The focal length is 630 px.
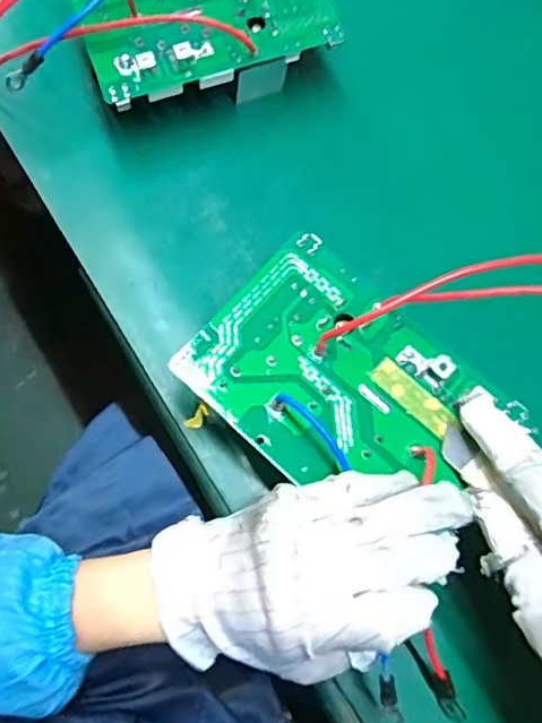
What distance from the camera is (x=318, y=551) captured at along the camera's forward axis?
29.3 centimetres

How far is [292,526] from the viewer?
30.1cm

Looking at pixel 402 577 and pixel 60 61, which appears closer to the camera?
pixel 402 577

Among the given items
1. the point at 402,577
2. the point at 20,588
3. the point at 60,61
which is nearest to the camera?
the point at 402,577

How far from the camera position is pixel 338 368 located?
339mm

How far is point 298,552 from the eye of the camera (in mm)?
294

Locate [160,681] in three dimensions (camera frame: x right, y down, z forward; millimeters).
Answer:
(-78, 215, 430)

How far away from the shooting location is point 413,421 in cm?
33.7

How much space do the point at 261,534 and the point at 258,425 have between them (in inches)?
2.11

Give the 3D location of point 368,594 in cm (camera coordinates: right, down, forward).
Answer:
(3.9, 10.0, 28.4)

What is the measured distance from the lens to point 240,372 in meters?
0.33

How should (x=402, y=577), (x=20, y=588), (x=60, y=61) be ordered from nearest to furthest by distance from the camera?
(x=402, y=577), (x=20, y=588), (x=60, y=61)

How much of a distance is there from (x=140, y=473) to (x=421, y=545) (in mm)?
224

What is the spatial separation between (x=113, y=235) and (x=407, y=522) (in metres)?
0.25

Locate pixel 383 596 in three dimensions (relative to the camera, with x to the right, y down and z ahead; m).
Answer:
(0.045, 0.100, 0.282)

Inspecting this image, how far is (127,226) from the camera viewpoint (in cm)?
41.2

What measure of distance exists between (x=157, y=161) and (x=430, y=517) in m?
0.29

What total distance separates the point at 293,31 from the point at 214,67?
0.06m

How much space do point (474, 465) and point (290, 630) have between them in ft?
0.40

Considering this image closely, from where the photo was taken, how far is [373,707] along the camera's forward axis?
13.97 inches

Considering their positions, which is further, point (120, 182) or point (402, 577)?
point (120, 182)

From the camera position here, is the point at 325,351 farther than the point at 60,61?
No

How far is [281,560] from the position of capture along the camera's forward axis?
0.29m
